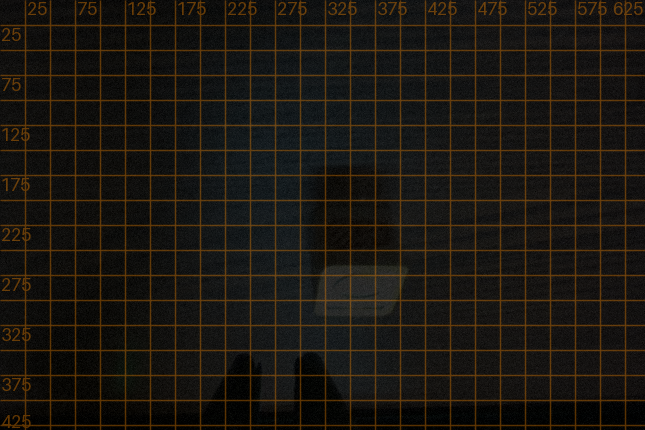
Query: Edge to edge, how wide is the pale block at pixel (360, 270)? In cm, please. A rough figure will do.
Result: about 3cm
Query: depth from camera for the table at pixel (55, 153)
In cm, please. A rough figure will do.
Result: about 14cm
